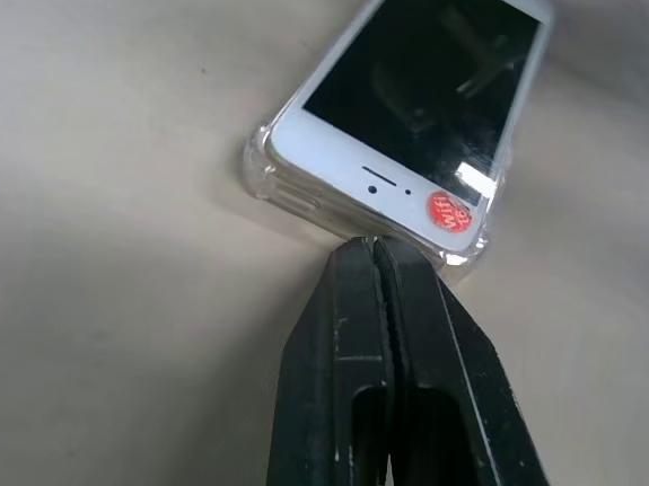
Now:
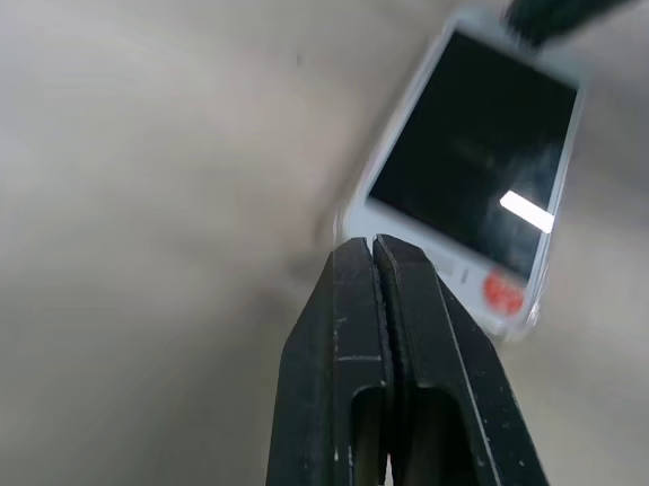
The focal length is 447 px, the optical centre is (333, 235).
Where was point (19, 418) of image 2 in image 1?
out of view
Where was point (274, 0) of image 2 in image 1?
out of view
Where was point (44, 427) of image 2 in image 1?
out of view
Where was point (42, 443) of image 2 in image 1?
out of view
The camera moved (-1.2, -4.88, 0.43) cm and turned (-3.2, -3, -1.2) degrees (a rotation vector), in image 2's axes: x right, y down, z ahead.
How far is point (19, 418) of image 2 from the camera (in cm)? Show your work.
Same point in image 1: out of view, so can't triangulate
Depth ≈ 8.3 cm
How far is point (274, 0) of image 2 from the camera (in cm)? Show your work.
Same point in image 1: out of view, so can't triangulate
Depth ≈ 15.7 cm
